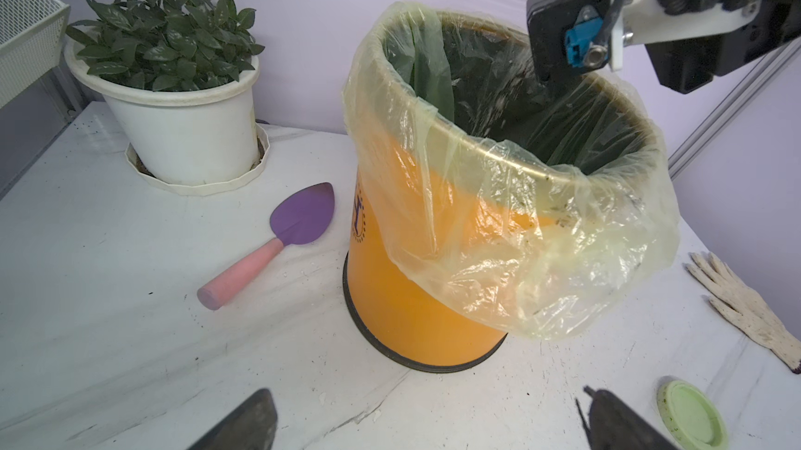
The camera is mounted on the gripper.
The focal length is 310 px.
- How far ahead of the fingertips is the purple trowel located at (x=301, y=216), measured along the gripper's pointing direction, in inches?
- It's 12.7 inches.
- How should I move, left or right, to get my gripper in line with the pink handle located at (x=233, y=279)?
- The answer is left.
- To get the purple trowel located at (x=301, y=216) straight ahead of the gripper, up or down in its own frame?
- Move the gripper down.
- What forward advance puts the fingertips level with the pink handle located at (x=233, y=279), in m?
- 0.205 meters.
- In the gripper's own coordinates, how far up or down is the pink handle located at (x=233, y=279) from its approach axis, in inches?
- Move the gripper 4.0 inches down.
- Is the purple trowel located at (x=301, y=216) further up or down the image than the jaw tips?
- In the image, the purple trowel located at (x=301, y=216) appears further up.
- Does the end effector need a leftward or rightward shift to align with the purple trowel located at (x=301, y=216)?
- Looks like left.
